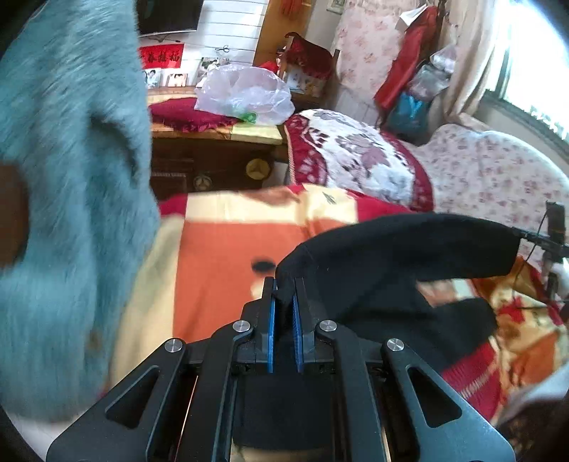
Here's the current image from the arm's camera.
Q1. From this vantage point, how far off is the point at column 230, row 144, in metres? A rough figure will do. Just the number.
A1. 0.64

Q2. Now find how far the point at column 339, row 286 is from the point at column 240, row 294. Give it in metres. A rough figure will do. Just the number.
A2. 0.12

Q3. For the log: distance between the point at column 413, row 76 and the point at column 127, row 247, in metres? A rough figure will do. Just the number.
A3. 1.24

Q4. So how far away from us is the point at column 339, row 286 in this picture, in metres? A rough figure will do. Just the number.
A4. 0.18

Q5. What is the distance between the camera and the point at column 413, row 76, in metres? A rough figure will do. Just the number.
A5. 0.72

